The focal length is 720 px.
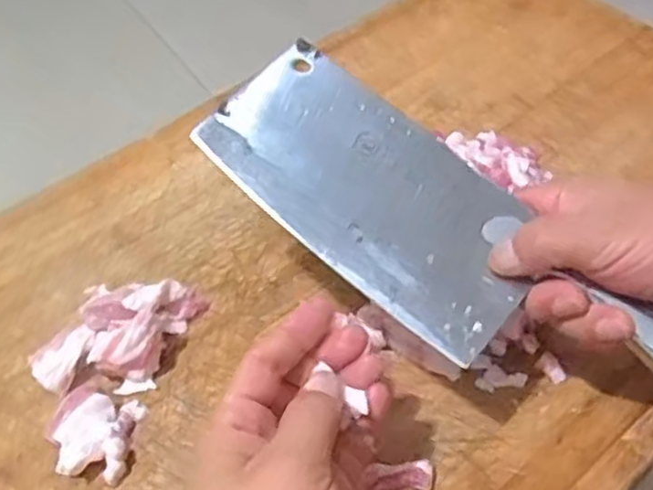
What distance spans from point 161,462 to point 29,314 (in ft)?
0.443

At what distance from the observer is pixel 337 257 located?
350 millimetres

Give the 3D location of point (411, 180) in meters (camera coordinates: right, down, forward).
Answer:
(0.043, -0.033, 0.368)

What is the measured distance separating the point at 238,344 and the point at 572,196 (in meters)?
0.202

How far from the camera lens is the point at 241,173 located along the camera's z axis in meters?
0.367

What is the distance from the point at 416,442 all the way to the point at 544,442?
66 millimetres

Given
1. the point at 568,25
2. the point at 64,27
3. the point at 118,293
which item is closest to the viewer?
the point at 118,293

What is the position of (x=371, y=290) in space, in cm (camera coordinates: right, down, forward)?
(2.1, 2.2, 34.5)

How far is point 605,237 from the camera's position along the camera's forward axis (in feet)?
1.053

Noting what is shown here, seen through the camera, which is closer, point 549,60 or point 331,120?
point 331,120

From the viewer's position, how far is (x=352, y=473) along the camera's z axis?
1.184 feet

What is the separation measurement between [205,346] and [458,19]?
0.353 m

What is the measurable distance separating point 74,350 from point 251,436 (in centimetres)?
16.3

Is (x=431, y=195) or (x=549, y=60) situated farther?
(x=549, y=60)

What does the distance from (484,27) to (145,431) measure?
1.336 feet

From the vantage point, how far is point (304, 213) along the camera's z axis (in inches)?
14.10

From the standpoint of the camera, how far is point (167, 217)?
488 millimetres

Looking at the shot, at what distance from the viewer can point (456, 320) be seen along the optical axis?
33.6 centimetres

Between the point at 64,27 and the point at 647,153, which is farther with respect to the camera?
the point at 64,27

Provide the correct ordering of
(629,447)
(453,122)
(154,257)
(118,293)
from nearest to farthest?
(629,447) → (118,293) → (154,257) → (453,122)

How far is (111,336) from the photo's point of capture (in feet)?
1.333

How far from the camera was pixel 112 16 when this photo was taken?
179.1cm

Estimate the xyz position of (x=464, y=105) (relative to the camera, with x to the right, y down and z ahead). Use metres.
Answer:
(0.102, -0.103, 0.531)
